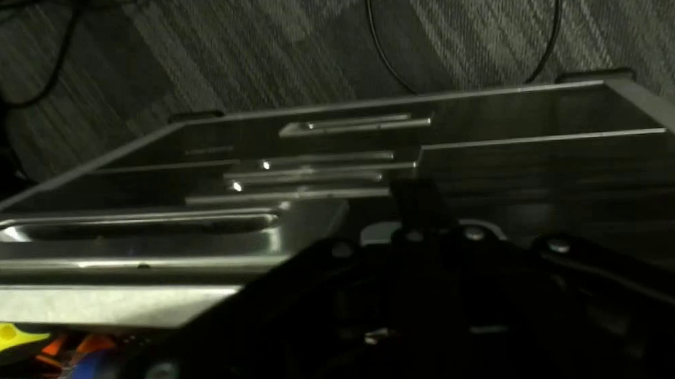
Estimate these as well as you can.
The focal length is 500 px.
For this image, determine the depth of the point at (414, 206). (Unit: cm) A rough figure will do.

15 cm

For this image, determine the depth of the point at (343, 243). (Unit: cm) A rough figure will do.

12 cm

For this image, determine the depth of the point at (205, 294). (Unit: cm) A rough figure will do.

20 cm

